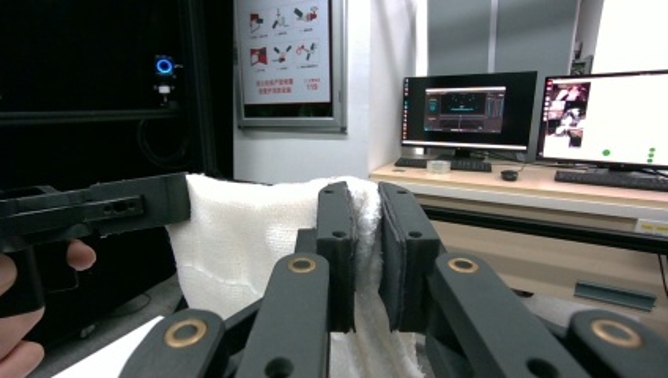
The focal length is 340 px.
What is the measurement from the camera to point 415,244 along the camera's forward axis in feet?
0.253

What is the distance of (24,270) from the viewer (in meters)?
0.150

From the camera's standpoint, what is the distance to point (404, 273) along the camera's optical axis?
7.9 centimetres

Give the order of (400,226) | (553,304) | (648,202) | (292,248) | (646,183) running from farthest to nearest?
(553,304) > (646,183) > (648,202) > (292,248) > (400,226)

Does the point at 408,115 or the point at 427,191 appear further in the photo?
the point at 408,115

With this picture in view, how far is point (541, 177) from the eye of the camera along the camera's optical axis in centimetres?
139.3

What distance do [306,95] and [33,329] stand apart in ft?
4.820

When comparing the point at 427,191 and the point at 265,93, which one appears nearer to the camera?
the point at 427,191

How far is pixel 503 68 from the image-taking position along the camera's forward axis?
170.4 cm

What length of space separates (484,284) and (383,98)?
62.40 inches

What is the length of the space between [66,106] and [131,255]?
772 millimetres

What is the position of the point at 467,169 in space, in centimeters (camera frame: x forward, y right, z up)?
(156.4, 61.2, 8.9)

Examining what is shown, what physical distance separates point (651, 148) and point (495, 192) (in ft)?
2.059

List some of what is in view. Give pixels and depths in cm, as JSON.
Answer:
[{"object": "towel", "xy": [251, 237], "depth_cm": 14.8}]

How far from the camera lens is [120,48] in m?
1.337

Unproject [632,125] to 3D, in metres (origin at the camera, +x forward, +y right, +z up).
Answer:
(1.304, 1.148, 0.244)

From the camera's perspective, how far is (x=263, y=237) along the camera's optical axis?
141 millimetres

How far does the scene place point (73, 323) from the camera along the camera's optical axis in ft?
4.836
